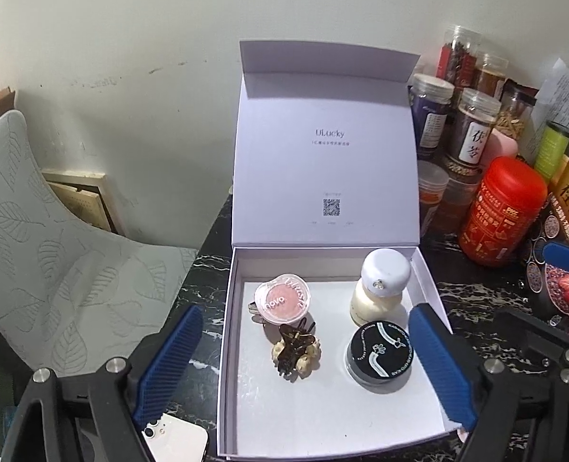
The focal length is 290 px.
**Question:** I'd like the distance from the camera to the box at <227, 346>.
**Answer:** 10.4 in

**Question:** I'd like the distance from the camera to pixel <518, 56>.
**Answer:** 12.1 in

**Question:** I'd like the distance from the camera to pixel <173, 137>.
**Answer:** 23.0 in

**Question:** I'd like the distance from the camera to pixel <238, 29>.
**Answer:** 16.1 in

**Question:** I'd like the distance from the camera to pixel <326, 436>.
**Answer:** 9.0 in

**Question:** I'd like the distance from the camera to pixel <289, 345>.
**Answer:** 10.5 in

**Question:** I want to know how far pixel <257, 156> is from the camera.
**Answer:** 13.2 in

